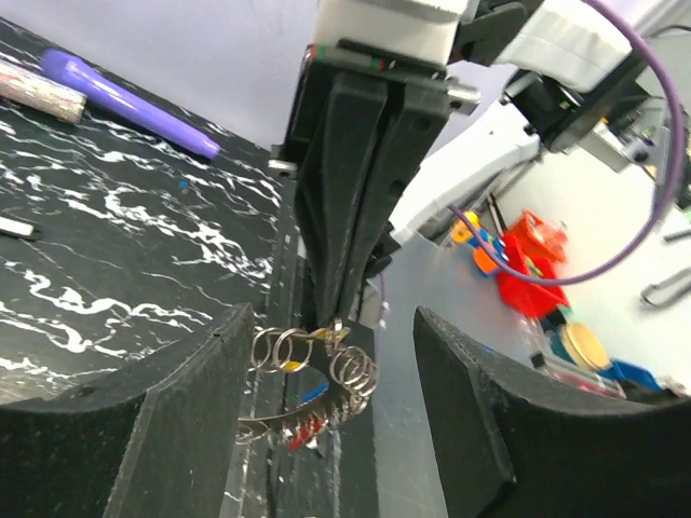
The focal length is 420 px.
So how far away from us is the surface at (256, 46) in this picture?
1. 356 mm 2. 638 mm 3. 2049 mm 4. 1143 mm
2. 638 mm
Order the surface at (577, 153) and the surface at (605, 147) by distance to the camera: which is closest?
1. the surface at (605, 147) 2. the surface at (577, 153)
1. the surface at (605, 147)
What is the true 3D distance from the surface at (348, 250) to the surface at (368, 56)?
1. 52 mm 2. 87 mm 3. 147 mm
2. 87 mm
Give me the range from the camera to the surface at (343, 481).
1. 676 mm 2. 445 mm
2. 445 mm
